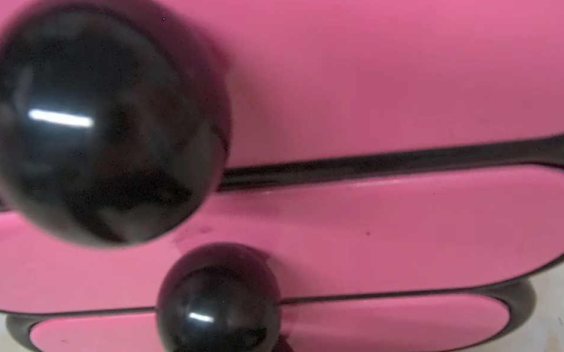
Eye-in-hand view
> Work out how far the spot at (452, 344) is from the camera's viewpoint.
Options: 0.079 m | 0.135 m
0.135 m
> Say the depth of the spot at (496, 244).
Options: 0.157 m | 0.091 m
0.091 m
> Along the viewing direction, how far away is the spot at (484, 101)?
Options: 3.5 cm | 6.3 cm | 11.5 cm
6.3 cm
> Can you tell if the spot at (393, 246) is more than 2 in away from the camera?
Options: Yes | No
Yes
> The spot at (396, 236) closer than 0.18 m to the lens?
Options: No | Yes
Yes
